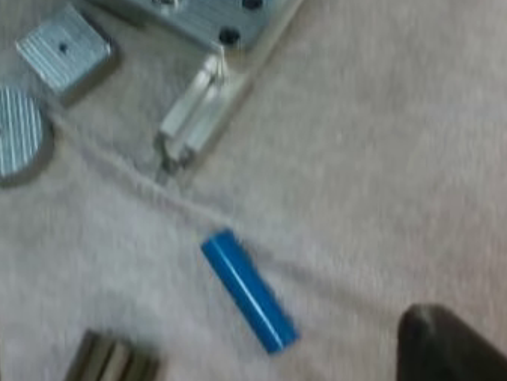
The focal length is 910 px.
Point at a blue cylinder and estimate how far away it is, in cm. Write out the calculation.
Location: (273, 324)
Edges: (213, 237), (286, 346)
Span in pixels = √((286 − 213)² + (346 − 237)²) = 131 px
Real span ≈ 6.3 cm
Depth = focal length × real span / span in pixels = 910 × 6.3 / 131 = 43.8 cm
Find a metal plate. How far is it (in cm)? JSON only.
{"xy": [2, 139], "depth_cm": 47.2}
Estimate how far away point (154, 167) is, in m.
0.48
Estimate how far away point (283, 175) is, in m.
0.48
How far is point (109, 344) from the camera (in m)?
0.43
